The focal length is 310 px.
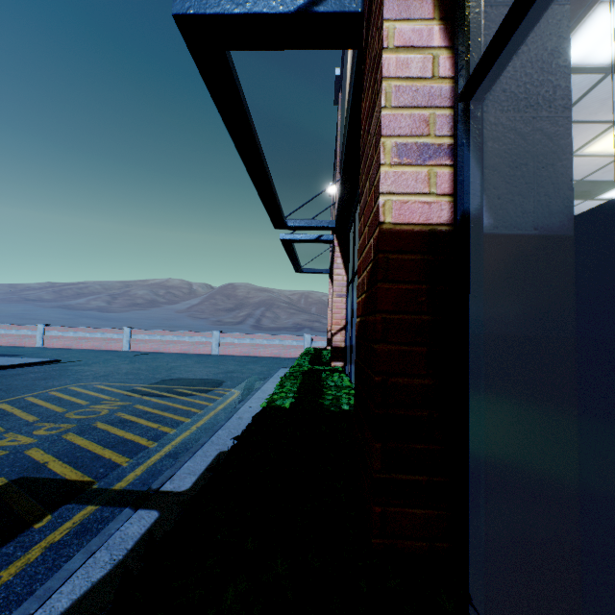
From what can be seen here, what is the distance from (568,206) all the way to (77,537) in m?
4.26

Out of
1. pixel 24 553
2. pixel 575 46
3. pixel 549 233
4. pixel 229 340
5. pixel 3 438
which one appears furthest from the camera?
pixel 229 340

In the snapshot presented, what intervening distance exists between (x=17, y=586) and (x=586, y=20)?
6990mm

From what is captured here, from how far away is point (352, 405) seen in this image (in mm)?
3129

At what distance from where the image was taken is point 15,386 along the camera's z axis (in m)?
8.72

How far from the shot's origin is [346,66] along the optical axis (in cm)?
491

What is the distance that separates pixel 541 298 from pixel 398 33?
1.15m

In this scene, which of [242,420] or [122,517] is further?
[242,420]

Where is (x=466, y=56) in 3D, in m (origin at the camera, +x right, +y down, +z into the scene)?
(0.58, -0.92, 1.13)

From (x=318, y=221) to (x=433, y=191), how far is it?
512 cm

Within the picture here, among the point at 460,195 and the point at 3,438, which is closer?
the point at 460,195

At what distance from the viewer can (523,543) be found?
1.05 m

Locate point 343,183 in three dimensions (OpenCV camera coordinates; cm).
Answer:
(49, -171, 422)

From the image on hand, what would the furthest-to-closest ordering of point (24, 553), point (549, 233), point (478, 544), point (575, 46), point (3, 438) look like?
point (3, 438) → point (575, 46) → point (24, 553) → point (549, 233) → point (478, 544)

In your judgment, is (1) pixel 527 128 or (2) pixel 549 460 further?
(1) pixel 527 128

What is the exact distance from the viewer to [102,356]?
16.9 metres

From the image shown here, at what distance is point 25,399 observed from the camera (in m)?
7.43

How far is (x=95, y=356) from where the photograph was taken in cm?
1633

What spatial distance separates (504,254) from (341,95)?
689cm

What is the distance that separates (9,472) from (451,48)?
19.7 feet

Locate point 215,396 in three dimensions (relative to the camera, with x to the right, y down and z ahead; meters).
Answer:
(-2.52, 2.44, 8.44)

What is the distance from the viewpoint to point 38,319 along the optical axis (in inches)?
2950

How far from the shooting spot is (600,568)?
973 millimetres
